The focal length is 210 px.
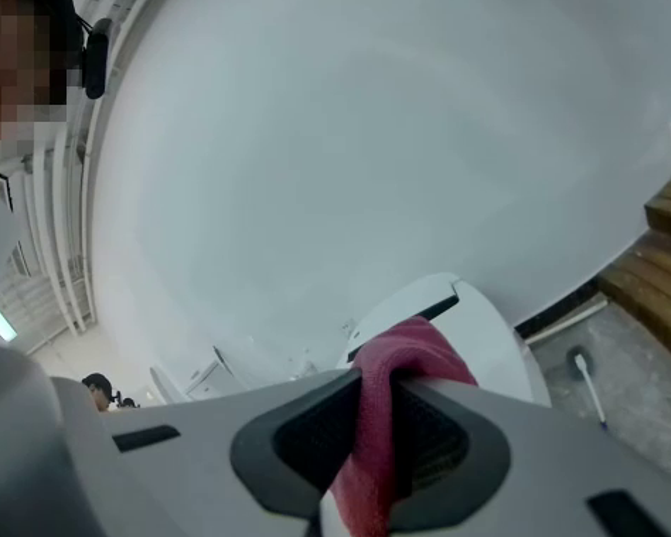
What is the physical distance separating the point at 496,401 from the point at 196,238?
115.3 centimetres

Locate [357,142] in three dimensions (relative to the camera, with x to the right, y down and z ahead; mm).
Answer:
(55, -376, 578)

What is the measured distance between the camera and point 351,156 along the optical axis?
600 mm

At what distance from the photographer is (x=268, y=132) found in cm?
65.4

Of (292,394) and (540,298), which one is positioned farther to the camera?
(540,298)

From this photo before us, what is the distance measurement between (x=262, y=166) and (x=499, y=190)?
77.1cm

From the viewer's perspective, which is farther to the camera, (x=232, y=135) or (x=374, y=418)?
(x=232, y=135)

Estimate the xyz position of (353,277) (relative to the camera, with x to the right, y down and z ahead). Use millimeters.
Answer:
(61, 30, 743)

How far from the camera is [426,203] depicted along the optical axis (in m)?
0.575

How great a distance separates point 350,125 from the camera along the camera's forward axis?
566mm

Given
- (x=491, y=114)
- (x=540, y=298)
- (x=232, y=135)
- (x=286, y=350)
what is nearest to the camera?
(x=491, y=114)

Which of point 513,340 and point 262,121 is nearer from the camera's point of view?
point 513,340

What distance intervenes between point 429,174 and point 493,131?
230 millimetres

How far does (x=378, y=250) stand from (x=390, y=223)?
0.096 metres

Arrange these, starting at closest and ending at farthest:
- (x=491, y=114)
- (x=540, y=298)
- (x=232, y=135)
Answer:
(x=491, y=114) < (x=540, y=298) < (x=232, y=135)

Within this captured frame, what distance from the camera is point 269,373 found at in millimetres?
1137

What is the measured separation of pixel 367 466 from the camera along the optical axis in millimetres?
76

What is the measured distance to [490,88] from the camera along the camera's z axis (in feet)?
1.273

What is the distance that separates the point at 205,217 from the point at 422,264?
902 mm

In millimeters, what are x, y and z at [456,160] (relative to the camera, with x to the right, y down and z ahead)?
(333, -310, 502)

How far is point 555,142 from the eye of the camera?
1.194ft

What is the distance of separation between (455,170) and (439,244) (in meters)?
0.227

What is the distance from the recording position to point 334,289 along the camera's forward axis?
78.7 cm
